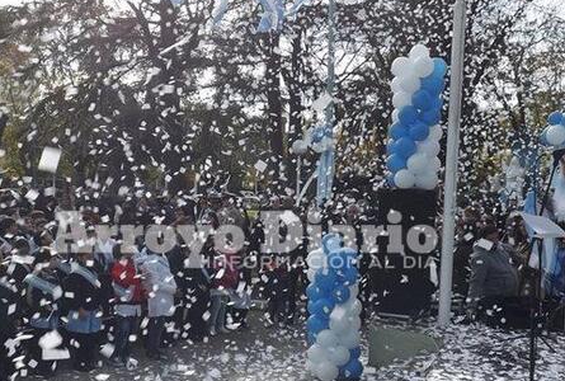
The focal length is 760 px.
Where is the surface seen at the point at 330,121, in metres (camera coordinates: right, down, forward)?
(1.08, -1.55, 17.43)

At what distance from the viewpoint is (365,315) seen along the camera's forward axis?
40.0 feet

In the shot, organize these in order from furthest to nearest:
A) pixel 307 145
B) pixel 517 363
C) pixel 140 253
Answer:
pixel 307 145 → pixel 140 253 → pixel 517 363

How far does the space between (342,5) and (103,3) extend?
6871 millimetres

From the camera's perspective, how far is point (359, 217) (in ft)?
45.4

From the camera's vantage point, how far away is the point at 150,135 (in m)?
21.1

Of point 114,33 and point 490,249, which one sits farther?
point 114,33

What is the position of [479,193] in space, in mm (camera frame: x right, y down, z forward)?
(6540, 124, 25789)

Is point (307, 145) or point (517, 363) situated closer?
point (517, 363)

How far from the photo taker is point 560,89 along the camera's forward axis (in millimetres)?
26185

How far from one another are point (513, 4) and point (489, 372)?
17.1m

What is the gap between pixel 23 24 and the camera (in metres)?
21.2

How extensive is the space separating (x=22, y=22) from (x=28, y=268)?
1404 centimetres

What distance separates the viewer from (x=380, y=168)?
25850 millimetres

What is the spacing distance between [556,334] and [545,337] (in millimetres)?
453

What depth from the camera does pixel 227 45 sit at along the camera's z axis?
21224mm

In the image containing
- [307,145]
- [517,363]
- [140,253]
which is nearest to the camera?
[517,363]

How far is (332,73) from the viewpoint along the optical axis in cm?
1846

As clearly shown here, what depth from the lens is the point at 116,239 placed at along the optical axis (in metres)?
10.6

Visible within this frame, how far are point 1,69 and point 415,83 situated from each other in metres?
23.1

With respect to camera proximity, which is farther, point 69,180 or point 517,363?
point 69,180

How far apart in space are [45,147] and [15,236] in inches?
440

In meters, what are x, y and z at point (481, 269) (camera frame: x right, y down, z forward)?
(2.76, 1.11, 10.68)
